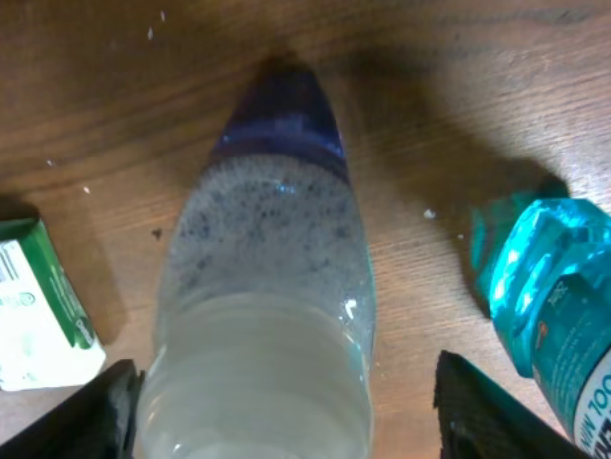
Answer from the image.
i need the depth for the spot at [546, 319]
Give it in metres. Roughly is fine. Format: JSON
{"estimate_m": 0.16}
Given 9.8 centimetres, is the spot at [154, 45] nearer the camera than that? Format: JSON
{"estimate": false}
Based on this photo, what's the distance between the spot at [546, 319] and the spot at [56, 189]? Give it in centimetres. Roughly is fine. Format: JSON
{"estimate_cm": 20}
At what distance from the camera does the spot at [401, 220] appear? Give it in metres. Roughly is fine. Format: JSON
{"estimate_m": 0.19}
